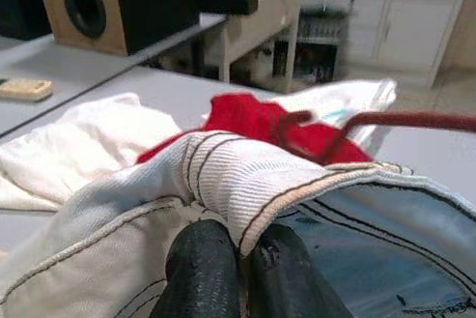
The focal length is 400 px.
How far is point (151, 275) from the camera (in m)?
0.13
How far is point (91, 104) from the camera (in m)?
0.56
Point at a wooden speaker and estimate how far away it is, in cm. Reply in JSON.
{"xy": [117, 14], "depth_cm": 72.9}
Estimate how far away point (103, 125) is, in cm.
49.2
